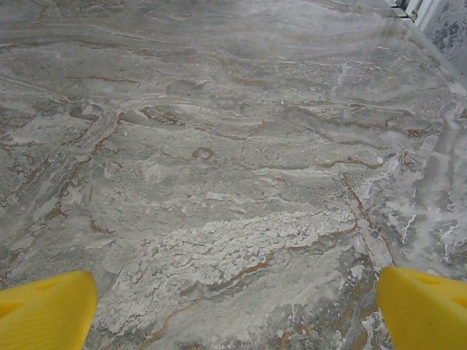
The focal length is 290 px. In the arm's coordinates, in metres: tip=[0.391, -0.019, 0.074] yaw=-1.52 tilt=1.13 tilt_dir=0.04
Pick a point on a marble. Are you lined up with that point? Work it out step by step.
Marble: at (232, 158)
Where the gripper would land if lowered straight down: (235, 322)
Offset right in the image ≈ -0.001 m
Offset up in the image ≈ 0.102 m
Image right, in the arm's axes = (cos(yaw), sin(yaw)) = (cos(-1.52), sin(-1.52)) = (0.051, -0.999)
Image up, in the arm's axes = (-sin(yaw), cos(yaw)) = (0.999, 0.051)
Move = offset right × image right + offset up × image up = -0.001 × (0.051, -0.999) + 0.102 × (0.999, 0.051) = (0.102, 0.006) m
New position = tip + move = (0.391, -0.019) + (0.102, 0.006) = (0.493, -0.013) m
Length of the move = √(0.102² + 0.006²) = 0.102 m
Lined up (within 0.02 m)? 0.102 ≥ 0.02, so no
